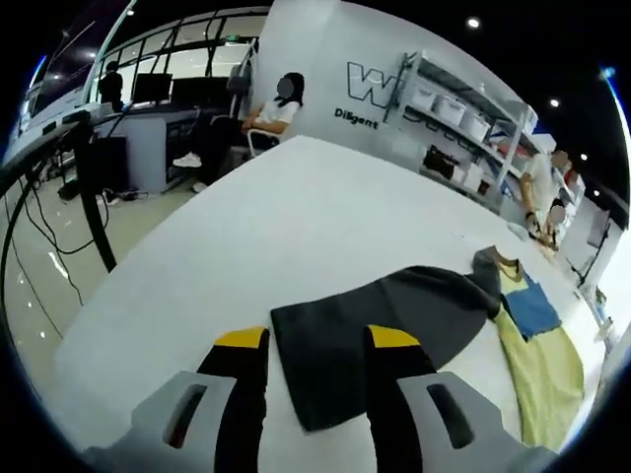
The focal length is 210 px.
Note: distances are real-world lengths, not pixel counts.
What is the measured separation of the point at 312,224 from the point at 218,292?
14.2cm

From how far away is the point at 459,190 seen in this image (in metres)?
2.273

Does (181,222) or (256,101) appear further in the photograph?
(256,101)

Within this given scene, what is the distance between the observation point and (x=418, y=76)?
1729 millimetres

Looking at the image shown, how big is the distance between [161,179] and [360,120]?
2.177 metres

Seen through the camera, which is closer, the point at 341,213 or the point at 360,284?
the point at 360,284

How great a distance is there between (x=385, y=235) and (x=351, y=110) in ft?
7.744

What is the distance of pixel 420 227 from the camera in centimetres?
34.3

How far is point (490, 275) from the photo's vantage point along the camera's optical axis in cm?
22.0

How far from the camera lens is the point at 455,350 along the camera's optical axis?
0.457 ft

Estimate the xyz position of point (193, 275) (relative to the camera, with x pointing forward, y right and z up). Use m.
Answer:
(0.143, -0.101, -0.031)

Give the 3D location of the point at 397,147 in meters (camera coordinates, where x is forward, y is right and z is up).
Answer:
(1.539, 0.643, 0.739)

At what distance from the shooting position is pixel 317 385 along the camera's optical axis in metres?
0.100

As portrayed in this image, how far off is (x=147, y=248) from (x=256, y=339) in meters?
0.146

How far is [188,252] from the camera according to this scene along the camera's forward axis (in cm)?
16.0

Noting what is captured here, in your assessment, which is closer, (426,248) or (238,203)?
(238,203)

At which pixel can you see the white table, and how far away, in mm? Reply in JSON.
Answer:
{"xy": [296, 207], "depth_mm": 278}

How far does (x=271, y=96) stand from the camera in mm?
1837
